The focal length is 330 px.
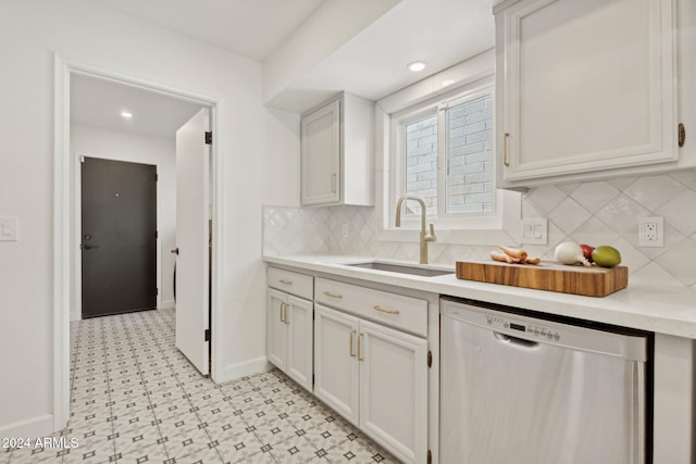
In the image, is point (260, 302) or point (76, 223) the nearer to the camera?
point (260, 302)

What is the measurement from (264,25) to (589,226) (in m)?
2.20

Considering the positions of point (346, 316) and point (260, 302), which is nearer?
point (346, 316)

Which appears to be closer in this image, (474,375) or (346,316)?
(474,375)

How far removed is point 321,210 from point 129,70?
1.65 m

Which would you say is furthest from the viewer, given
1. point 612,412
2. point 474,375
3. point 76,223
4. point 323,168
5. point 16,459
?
point 76,223

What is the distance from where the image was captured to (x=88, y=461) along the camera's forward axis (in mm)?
1575

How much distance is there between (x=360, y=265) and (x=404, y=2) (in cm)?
153

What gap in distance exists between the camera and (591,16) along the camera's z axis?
1.16 meters

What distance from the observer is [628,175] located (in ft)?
3.76

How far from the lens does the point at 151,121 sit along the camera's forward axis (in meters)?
3.88

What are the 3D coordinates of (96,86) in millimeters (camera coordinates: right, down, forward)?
(-2222, -1286, 2934)

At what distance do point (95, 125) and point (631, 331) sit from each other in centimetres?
519

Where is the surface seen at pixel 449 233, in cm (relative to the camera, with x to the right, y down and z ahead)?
(62, 1, 201)

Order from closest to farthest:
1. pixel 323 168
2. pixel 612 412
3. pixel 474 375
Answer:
pixel 612 412
pixel 474 375
pixel 323 168

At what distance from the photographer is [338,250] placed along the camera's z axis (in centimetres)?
288

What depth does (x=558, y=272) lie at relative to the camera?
106 cm

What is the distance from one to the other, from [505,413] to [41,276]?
231 centimetres

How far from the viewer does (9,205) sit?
1.72m

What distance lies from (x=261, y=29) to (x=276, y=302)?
1898mm

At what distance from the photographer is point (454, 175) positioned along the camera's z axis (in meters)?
2.13

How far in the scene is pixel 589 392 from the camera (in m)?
0.92

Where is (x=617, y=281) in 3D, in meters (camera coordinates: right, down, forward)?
(0.88, 0.16, 1.09)
